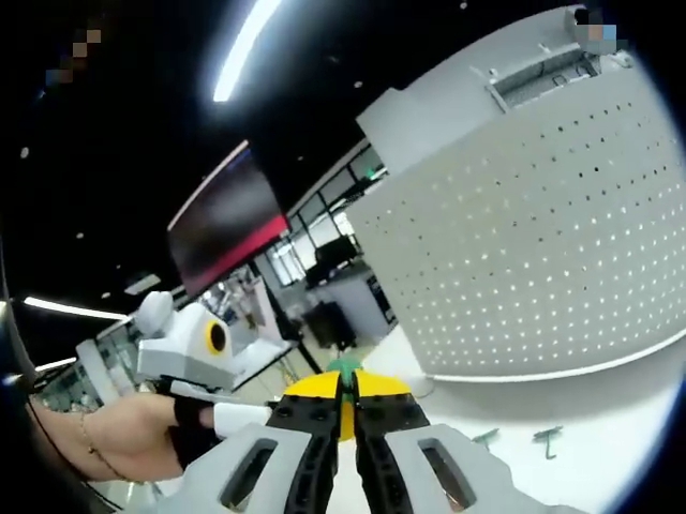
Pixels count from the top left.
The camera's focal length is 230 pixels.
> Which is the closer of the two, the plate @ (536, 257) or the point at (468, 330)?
the plate @ (536, 257)
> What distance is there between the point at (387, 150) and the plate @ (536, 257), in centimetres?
287.9 centimetres
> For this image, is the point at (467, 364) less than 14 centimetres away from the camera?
no
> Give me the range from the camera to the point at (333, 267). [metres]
3.066 metres
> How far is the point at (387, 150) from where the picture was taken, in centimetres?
264.9 centimetres
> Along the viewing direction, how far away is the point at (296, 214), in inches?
216.9 inches
